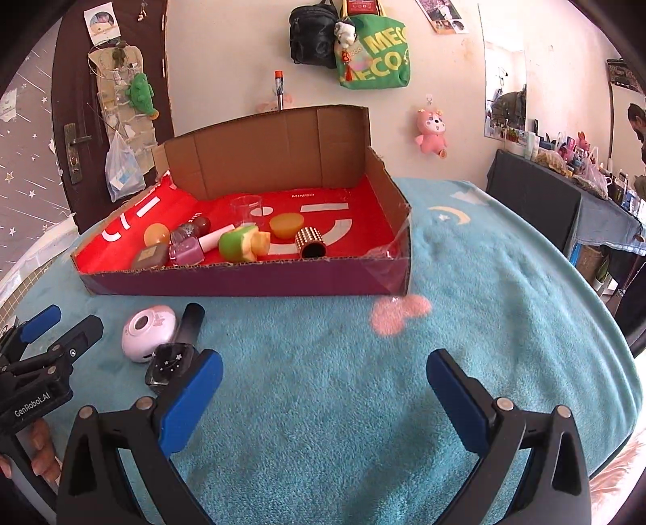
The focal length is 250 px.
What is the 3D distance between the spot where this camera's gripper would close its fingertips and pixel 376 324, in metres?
0.053

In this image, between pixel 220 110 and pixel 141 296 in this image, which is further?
pixel 220 110

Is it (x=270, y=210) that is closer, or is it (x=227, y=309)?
(x=227, y=309)

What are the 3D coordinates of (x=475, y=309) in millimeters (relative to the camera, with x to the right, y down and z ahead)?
(120, 23, 169)

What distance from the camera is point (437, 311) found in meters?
0.170

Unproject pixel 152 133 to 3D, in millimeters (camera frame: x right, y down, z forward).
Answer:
(-883, -760, 876)

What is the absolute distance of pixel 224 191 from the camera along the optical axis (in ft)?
1.293

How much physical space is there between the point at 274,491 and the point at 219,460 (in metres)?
0.034

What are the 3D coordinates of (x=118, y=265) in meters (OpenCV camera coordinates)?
(-0.264, -0.019, 0.237)

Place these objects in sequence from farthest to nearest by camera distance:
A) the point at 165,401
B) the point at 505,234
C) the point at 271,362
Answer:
the point at 505,234
the point at 271,362
the point at 165,401

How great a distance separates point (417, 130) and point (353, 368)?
1283 mm

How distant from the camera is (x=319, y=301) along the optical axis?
19.1 centimetres

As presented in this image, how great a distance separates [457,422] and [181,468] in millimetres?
138

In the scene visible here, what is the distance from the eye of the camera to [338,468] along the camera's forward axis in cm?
9.4

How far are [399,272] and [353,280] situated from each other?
0.106 feet

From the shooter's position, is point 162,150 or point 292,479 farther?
point 162,150

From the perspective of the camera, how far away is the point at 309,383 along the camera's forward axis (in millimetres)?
136

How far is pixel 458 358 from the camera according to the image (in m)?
0.135

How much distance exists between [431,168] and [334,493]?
139.1 centimetres

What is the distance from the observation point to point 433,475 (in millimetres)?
83

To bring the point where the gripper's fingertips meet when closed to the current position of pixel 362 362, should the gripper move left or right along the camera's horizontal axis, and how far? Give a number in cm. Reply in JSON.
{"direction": "right", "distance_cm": 2.3}

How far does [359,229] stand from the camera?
26.7 cm

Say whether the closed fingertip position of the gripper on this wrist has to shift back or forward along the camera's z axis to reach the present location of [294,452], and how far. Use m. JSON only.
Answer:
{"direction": "back", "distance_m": 0.027}

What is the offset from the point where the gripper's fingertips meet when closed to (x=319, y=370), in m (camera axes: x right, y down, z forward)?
(-0.004, 0.018, 0.014)

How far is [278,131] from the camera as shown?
0.331m

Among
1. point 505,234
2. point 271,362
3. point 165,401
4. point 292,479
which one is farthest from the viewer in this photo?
point 505,234

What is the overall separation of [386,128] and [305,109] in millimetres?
953
